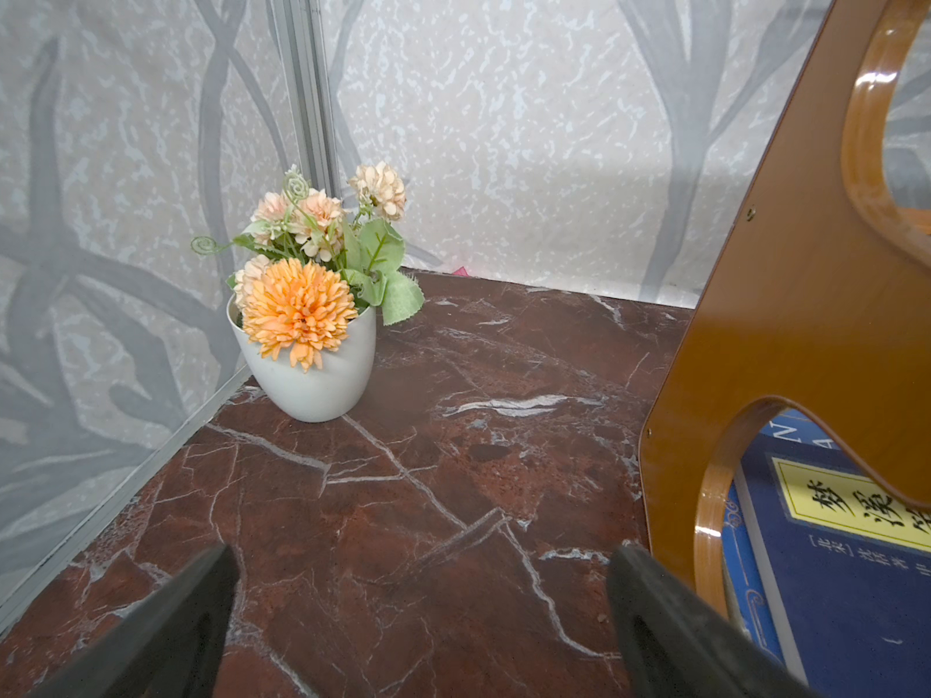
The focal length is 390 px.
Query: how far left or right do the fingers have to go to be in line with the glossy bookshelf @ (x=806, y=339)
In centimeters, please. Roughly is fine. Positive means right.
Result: 12
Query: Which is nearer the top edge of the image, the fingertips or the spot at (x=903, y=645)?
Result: the fingertips
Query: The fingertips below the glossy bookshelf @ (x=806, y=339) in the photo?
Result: yes
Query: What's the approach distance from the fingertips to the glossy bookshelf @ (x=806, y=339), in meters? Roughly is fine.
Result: 0.05
